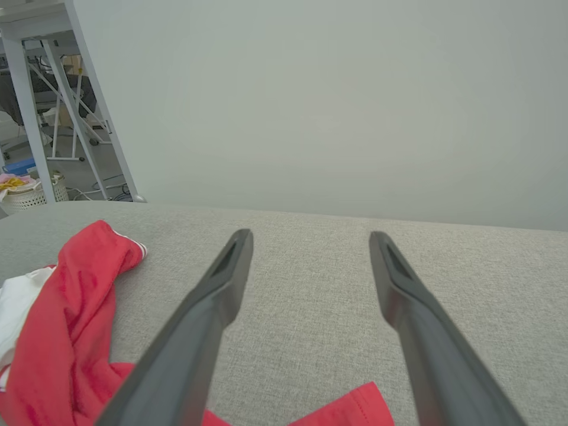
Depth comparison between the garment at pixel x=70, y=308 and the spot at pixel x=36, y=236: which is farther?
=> the spot at pixel x=36, y=236
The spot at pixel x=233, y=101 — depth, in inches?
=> 24.8 inches
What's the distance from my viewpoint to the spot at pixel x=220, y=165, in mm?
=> 721 millimetres
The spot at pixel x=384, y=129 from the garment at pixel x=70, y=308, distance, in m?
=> 0.544 metres
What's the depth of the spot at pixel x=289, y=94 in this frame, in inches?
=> 23.0 inches
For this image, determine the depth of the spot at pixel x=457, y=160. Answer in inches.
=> 21.4 inches
